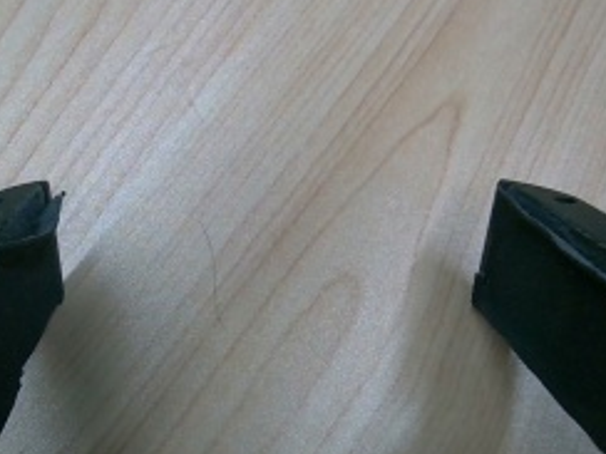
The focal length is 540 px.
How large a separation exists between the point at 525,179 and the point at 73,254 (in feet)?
0.308

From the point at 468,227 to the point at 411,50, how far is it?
0.045 meters

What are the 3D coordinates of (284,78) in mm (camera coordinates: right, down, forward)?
(-5, -34, 123)

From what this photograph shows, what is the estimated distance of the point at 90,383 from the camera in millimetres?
91

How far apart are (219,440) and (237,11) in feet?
0.317

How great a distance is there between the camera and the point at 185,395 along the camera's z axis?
3.65 inches

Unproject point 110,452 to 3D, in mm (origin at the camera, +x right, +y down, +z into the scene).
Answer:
(-33, 38, 87)

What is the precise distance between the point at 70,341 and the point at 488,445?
75 millimetres

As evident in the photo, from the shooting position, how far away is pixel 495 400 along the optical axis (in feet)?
0.326

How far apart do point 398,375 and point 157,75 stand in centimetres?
8.1

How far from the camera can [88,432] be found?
8.8 centimetres

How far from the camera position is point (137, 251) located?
102 mm

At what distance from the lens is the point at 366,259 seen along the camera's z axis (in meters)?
0.107

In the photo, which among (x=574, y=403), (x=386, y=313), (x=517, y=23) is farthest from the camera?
(x=517, y=23)

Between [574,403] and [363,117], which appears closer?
[574,403]

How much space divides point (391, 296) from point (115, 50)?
82 mm

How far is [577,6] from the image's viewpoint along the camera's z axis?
0.466ft

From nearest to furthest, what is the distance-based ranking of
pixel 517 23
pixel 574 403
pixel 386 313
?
pixel 574 403 < pixel 386 313 < pixel 517 23

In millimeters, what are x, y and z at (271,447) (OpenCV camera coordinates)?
(-5, 38, 91)

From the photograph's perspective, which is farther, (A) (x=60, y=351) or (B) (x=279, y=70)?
(B) (x=279, y=70)

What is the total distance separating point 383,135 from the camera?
0.119 metres

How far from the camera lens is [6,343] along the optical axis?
2.74 inches
